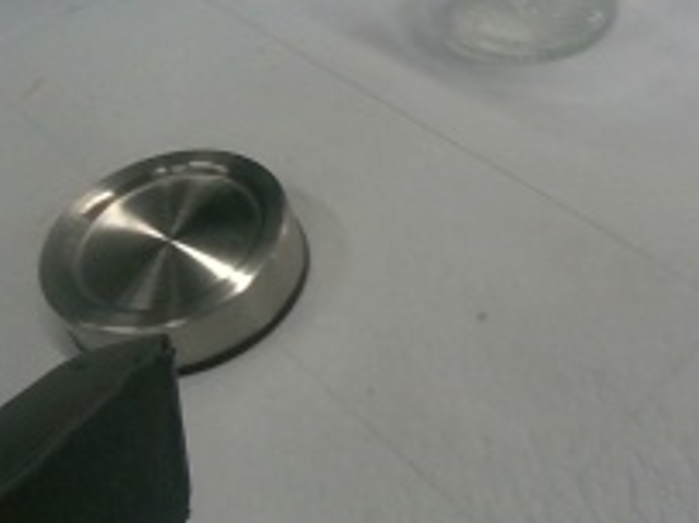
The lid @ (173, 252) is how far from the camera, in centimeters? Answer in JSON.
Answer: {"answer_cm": 22.2}
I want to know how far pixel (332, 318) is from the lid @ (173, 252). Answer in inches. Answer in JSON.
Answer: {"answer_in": 1.9}
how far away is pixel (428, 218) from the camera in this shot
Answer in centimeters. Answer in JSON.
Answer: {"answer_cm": 23.5}
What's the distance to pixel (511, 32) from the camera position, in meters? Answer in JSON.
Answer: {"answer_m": 0.285}
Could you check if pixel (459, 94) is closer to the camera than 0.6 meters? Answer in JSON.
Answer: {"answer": true}
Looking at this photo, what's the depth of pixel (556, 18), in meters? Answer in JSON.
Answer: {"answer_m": 0.282}
